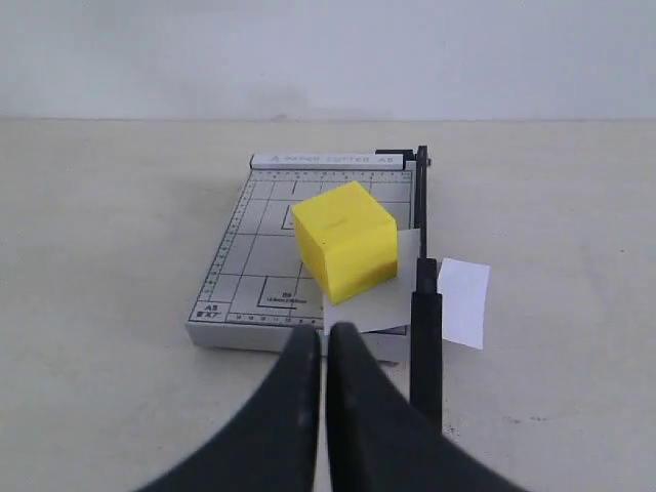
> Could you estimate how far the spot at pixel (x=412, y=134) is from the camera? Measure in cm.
63.1 centimetres.
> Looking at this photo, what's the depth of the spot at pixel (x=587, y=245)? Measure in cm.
46.7 centimetres.
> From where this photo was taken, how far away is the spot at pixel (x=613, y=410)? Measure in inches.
13.9 inches.
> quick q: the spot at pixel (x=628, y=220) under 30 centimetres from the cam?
No.
